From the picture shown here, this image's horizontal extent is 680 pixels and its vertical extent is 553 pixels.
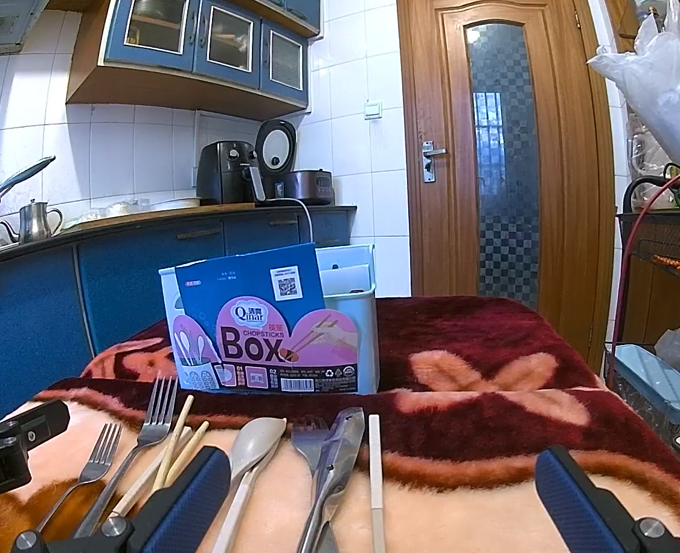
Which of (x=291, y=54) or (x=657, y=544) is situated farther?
(x=291, y=54)

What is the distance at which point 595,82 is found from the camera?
1.084 metres

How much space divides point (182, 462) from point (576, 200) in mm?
1505

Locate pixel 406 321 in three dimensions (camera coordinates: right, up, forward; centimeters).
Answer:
(8.3, -5.6, 45.4)

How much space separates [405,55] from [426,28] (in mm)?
175

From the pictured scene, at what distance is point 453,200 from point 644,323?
2.910 ft

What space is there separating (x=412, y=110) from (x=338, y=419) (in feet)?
5.003

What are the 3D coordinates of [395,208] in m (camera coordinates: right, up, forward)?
(0.242, 0.308, 1.623)

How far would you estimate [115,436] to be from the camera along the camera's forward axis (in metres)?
0.222

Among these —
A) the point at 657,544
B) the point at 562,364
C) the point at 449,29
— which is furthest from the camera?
the point at 449,29

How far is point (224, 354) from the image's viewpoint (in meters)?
0.285

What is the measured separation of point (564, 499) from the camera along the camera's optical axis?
7.0 centimetres

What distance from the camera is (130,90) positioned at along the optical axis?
1.076 m

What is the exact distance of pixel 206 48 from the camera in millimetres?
1146

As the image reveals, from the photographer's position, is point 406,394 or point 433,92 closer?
point 406,394

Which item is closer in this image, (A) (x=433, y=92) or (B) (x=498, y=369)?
(B) (x=498, y=369)

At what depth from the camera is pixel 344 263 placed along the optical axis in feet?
1.089

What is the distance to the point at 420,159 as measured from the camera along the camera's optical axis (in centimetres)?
149.7

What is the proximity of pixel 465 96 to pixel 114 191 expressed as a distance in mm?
1416

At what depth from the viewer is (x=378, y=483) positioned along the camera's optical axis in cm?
16.3

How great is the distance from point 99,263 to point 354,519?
81.6 centimetres

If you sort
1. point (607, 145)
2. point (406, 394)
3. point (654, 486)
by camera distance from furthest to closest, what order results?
point (607, 145)
point (406, 394)
point (654, 486)

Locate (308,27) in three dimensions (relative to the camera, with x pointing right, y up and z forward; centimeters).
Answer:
(-19.0, 126.1, 155.3)
